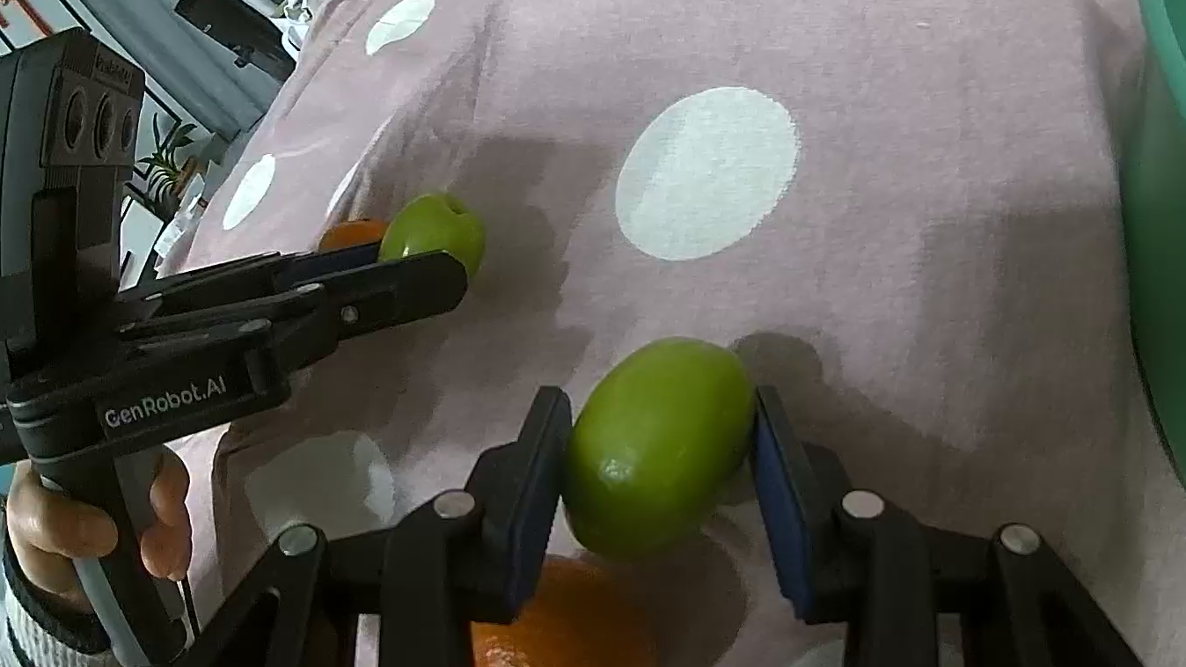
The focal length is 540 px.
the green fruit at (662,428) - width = 32 mm.
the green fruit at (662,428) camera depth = 96 mm.
